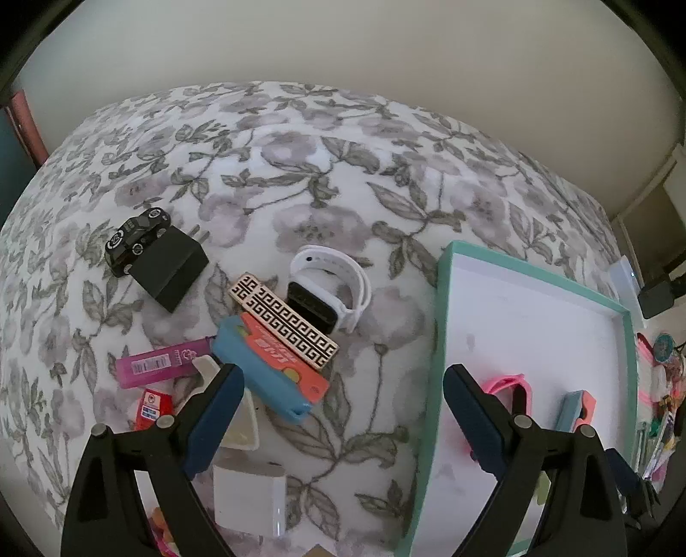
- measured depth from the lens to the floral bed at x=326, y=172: 0.230 metres
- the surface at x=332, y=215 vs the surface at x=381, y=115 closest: The surface at x=332, y=215
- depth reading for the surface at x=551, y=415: 0.153 metres
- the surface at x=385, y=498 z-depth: 0.130 metres
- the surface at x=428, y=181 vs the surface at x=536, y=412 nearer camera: The surface at x=536, y=412
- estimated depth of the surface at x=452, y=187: 0.229 metres
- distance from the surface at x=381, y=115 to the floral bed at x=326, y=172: 0.148 metres
